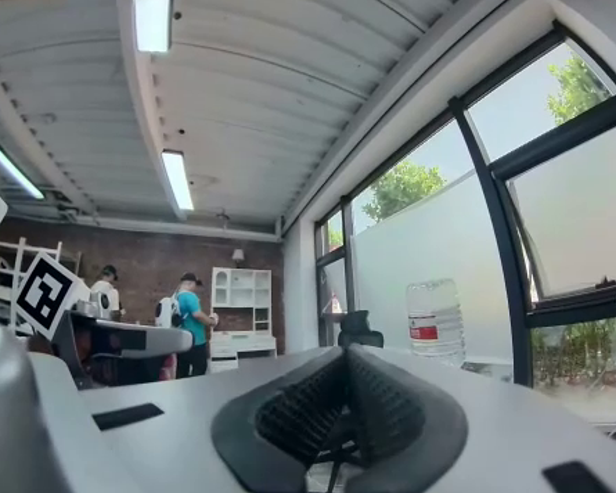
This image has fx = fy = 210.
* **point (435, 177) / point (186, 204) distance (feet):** 10.8
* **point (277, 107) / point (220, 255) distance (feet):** 10.7
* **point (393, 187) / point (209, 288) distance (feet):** 12.7
